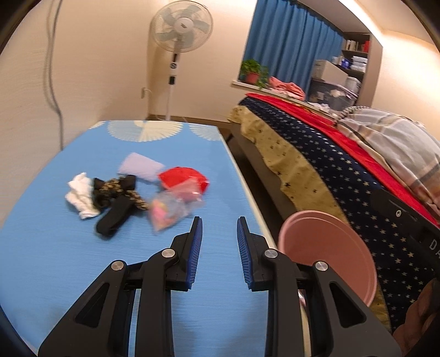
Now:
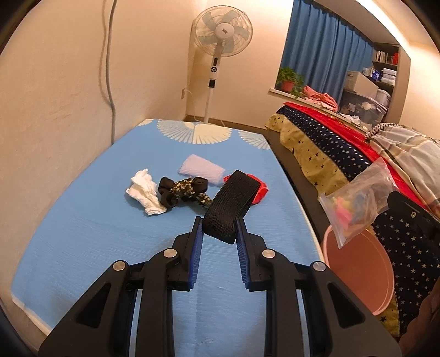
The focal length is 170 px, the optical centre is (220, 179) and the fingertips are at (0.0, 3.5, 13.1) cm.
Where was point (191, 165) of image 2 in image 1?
[130, 163]
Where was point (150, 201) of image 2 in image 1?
[84, 204]
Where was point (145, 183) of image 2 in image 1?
[80, 186]
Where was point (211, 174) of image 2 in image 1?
[147, 171]
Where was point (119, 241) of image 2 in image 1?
[56, 247]
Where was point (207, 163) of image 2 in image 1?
[146, 160]
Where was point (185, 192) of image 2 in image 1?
[113, 191]
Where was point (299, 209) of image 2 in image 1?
[247, 201]
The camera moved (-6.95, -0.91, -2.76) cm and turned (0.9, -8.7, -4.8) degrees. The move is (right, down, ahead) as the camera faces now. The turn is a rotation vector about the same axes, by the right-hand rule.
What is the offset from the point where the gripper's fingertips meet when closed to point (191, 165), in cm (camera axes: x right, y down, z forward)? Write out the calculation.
Same point in image 1: (130, 163)
Lens distortion: too large to triangulate
Depth ≈ 36.1 cm
Right of the camera = (x - centre x) × depth / focal length = (191 - 220) × 36.1 / 170 = -6.2 cm
Down from the camera = (y - centre y) × depth / focal length = (165 - 179) × 36.1 / 170 = -3.0 cm
From the fingertips = (right, down, depth) - fingertips = (-6.2, -3.0, 36.1) - (0.0, 3.5, 13.1) = (-6.2, -6.5, 23.0) cm
Would the fingertips close on that exact spot? no
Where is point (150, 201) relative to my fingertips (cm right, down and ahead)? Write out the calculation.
Same point in image 1: (84, 204)
Lens distortion: too large to triangulate
Depth ≈ 25.7 cm
Right of the camera ≈ -11.3 cm
Down from the camera ≈ 3.6 cm
From the fingertips = (right, down, depth) - fingertips = (-11.3, 3.6, 25.7) - (0.0, 3.5, 13.1) = (-11.3, 0.1, 12.6) cm
Would the fingertips close on that exact spot? no
